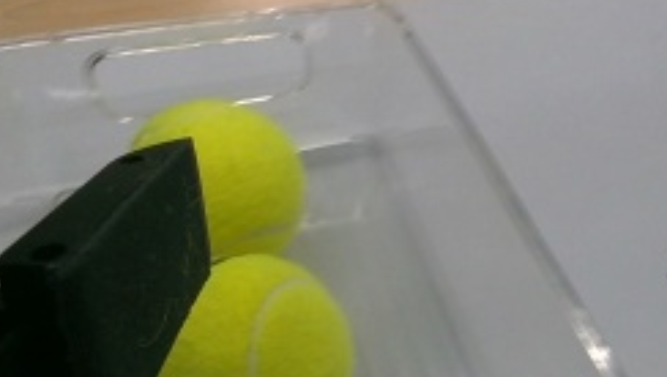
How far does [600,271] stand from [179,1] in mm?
318

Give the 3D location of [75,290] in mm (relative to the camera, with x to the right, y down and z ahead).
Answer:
(-28, 12, 69)

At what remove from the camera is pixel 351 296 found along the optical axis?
239mm

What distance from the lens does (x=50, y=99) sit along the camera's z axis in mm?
244

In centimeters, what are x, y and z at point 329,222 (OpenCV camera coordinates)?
(-0.1, 1.5, 26.3)

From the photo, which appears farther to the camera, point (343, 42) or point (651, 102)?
point (651, 102)

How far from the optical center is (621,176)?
285 millimetres

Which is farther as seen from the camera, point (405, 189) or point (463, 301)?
point (405, 189)

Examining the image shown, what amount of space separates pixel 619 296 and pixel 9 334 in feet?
0.77

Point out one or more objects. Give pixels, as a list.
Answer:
- clear plastic tray (198, 42)

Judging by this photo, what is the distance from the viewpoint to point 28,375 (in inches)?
2.84

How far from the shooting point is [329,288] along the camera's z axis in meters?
0.24

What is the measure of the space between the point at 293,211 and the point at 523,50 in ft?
0.67

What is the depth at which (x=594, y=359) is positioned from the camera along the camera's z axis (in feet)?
0.47

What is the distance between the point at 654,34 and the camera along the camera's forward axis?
0.37m

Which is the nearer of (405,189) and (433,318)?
(433,318)

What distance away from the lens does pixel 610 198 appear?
0.28 m

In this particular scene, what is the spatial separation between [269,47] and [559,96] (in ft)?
0.53
